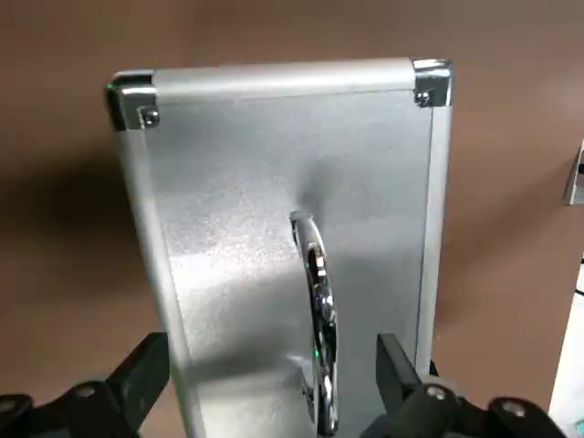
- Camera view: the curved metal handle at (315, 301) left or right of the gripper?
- Right.
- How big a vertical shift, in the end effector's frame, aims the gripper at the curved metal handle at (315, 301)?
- Up 0.8 inches.
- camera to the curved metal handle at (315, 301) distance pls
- 5.6 inches.
